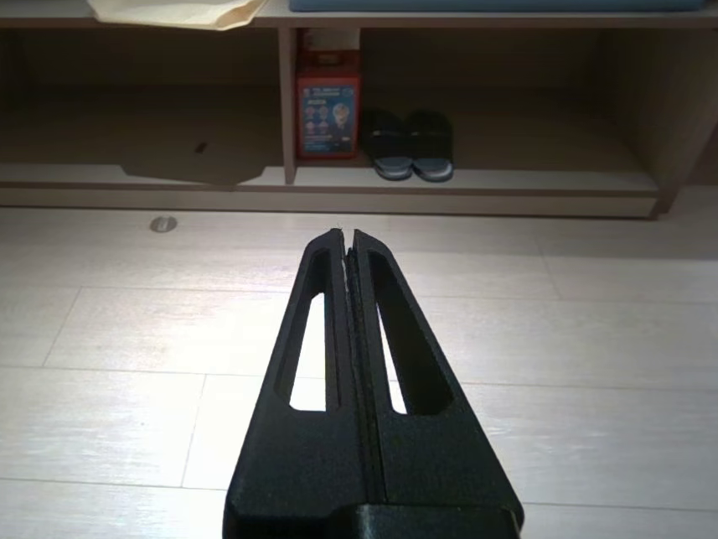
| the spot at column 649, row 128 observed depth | 1269 mm |
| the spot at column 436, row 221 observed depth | 1223 mm |
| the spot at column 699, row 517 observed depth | 781 mm |
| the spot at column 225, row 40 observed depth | 1421 mm |
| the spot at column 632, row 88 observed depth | 1339 mm |
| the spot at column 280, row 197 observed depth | 1186 mm |
